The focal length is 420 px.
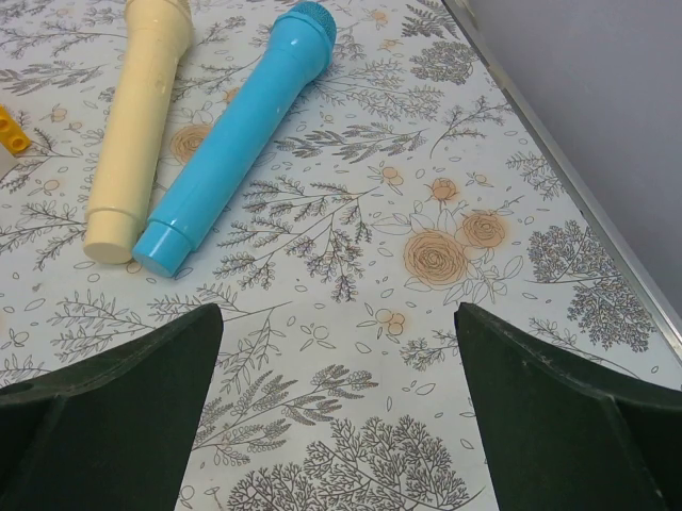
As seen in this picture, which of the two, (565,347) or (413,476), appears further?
(565,347)

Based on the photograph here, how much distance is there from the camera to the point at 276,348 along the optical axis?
224 mm

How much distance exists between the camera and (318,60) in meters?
0.304

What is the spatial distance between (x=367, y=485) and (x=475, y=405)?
0.299 ft

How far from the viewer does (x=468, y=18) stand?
1.360 feet

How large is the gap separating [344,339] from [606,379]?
157 mm

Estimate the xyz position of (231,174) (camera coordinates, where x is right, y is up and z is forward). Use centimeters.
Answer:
(-6.6, 5.2, 25.1)

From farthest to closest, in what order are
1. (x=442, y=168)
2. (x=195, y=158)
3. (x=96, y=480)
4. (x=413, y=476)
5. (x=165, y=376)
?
(x=442, y=168)
(x=195, y=158)
(x=413, y=476)
(x=165, y=376)
(x=96, y=480)

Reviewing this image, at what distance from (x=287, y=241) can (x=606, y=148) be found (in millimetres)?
248

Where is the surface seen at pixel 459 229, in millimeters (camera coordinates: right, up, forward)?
(76, 20, 270)

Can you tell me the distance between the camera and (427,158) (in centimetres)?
30.1

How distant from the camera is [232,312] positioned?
0.233 meters

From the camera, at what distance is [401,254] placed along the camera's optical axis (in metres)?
0.258

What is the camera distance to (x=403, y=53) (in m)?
0.362

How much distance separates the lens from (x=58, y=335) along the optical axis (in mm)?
220

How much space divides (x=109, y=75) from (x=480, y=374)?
351 millimetres

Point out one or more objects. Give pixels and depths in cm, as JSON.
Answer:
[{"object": "cream cylinder", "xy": [132, 122], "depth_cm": 25.9}]

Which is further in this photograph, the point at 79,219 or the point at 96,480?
the point at 79,219
